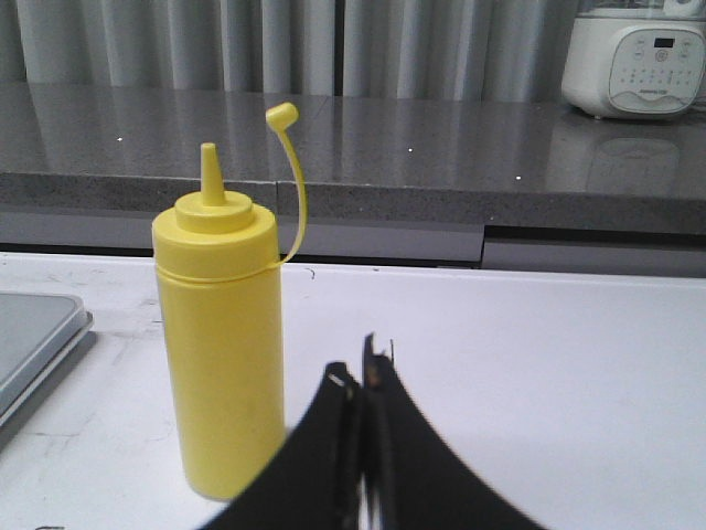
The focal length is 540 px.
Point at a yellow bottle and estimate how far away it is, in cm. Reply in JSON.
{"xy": [216, 248], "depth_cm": 25.1}
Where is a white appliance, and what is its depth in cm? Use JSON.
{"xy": [635, 60], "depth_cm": 82.9}
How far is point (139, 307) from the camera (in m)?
0.513
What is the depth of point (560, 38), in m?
1.088
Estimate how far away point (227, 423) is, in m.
0.291
